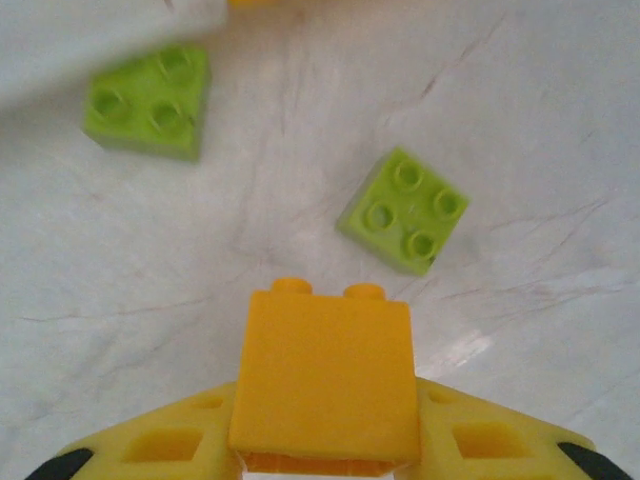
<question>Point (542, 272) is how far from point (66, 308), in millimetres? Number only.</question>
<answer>175</answer>
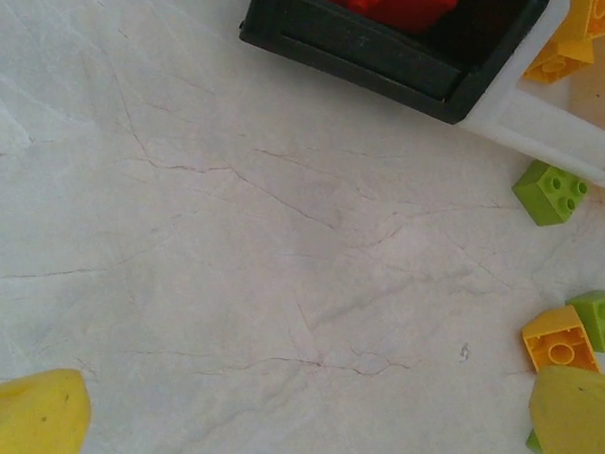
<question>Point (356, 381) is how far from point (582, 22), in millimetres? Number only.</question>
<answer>224</answer>
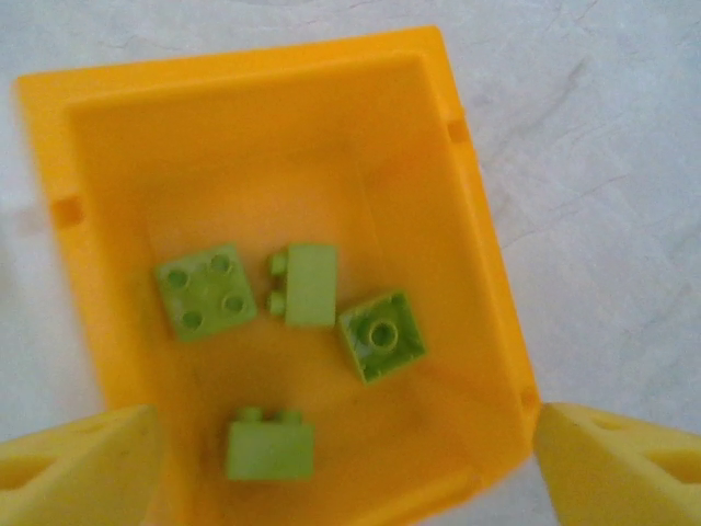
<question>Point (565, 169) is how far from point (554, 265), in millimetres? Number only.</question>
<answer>55</answer>
